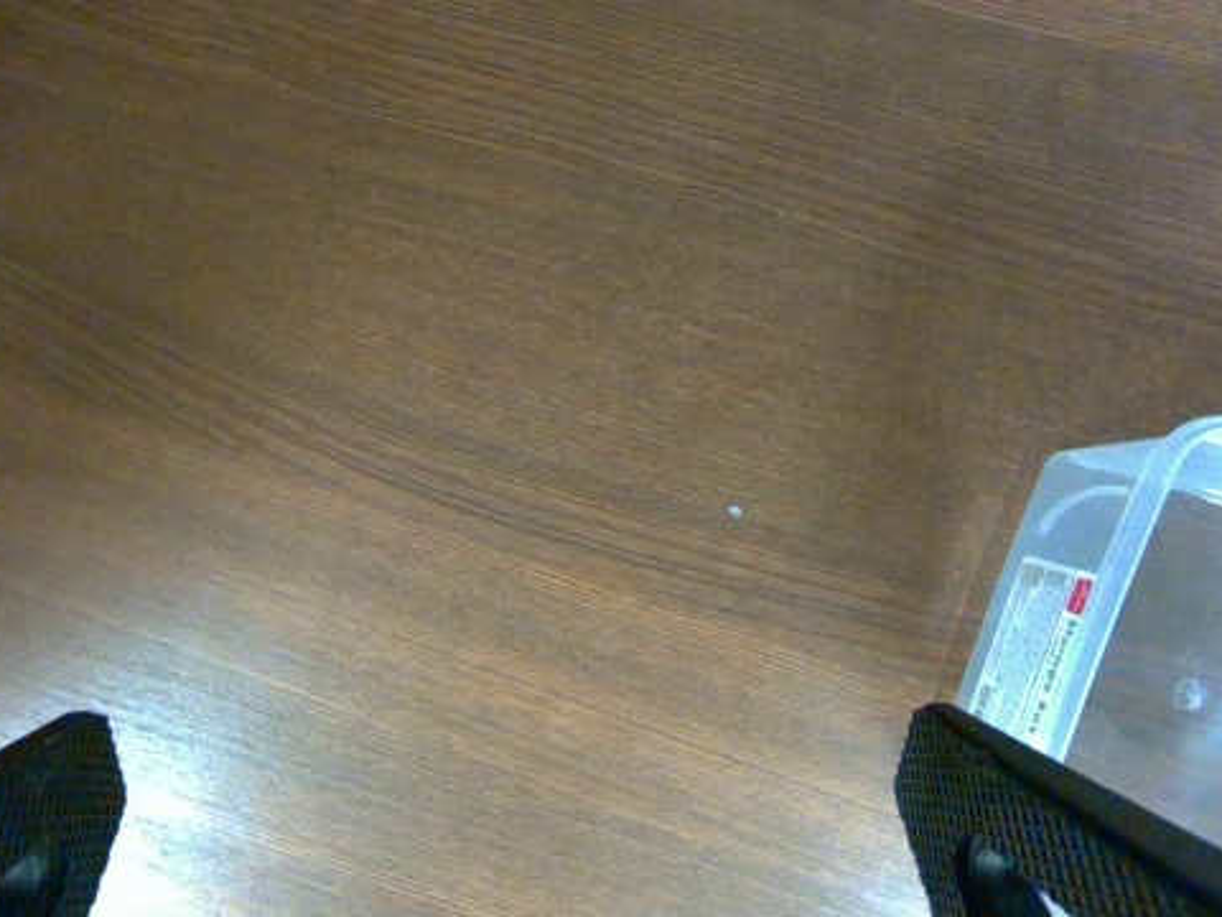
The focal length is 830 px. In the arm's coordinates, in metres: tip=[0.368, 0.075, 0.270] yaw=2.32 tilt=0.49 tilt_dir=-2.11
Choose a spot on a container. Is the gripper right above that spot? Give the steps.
Container: pixel (1151, 653)
Going straight down, the gripper lands at: (606, 543)
Gap right in the image ≈ 0.227 m
Gap up in the image ≈ -0.042 m
Image right, in the arm's axes = (cos(yaw), sin(yaw)) = (cos(2.32), sin(2.32)) = (-0.681, 0.732)
Image up, in the arm's axes = (-sin(yaw), cos(yaw)) = (-0.732, -0.681)
Move = gap right * image right + gap up * image up = 0.227 * (-0.681, 0.732) + (-0.042) * (-0.732, -0.681) = (-0.124, 0.195) m
Goal = tip + move = (0.368, 0.075) + (-0.124, 0.195) = (0.244, 0.270) m
Length of the move = sqrt((-0.124)^2 + 0.195^2) = 0.231 m
Lined up (within 0.02 m)? 0.231 >= 0.02, so no
